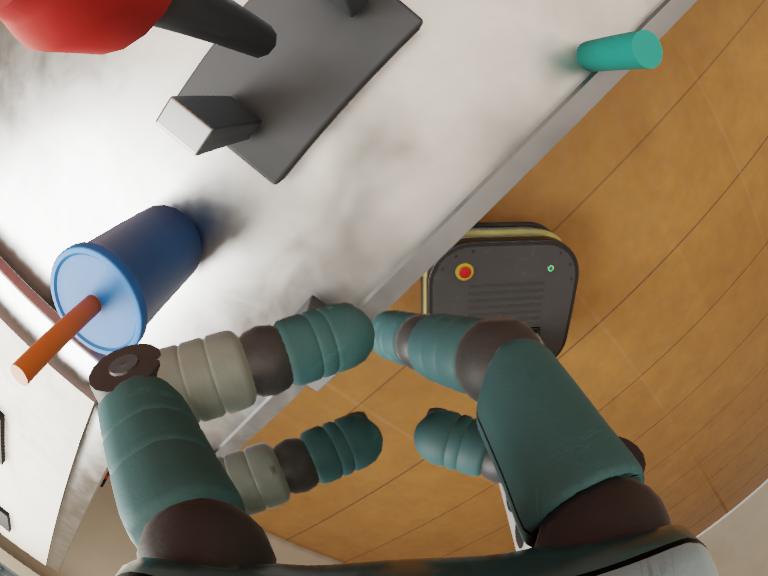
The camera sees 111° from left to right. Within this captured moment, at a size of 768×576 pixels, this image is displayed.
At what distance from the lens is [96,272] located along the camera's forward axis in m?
0.232

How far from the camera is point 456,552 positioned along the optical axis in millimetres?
2152

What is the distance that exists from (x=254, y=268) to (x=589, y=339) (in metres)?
1.416

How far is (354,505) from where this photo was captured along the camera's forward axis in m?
1.855

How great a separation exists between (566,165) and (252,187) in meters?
1.085

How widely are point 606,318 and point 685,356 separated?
0.614m

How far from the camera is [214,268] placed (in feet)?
1.217

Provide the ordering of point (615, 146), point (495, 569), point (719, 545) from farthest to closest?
point (719, 545), point (615, 146), point (495, 569)

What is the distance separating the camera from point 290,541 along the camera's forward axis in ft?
6.771

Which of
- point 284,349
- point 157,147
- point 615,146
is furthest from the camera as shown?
point 615,146

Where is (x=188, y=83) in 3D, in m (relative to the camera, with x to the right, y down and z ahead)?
(-0.160, -0.167, 0.265)

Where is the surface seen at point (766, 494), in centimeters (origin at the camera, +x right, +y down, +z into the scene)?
(392.7, 212.0, 226.8)

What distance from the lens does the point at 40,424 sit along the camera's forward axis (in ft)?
1.415

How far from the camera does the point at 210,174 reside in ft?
1.081

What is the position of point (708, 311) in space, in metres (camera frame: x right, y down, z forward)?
(1.476, 0.107, 1.370)

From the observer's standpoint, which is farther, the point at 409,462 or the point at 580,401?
the point at 409,462

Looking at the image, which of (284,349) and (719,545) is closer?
(284,349)

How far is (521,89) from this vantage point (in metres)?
0.300

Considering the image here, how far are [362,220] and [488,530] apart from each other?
93.01 inches

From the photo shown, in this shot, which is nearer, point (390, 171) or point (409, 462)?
point (390, 171)

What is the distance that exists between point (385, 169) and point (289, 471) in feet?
0.931

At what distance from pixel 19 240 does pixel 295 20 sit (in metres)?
0.431

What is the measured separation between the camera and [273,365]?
0.078 metres
